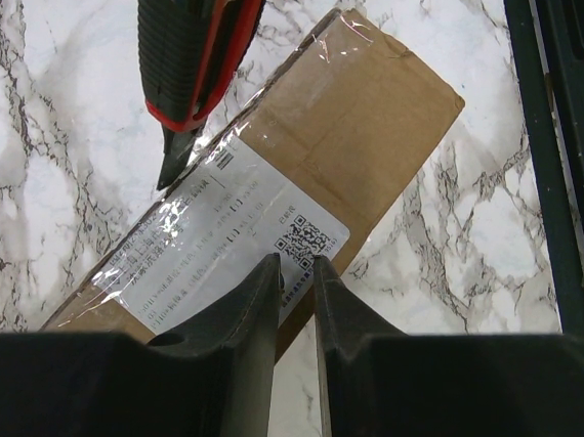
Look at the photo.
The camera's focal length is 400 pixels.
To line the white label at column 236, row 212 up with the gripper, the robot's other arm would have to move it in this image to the right.
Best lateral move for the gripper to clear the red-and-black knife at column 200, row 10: right.
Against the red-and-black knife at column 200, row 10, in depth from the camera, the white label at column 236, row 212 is farther.
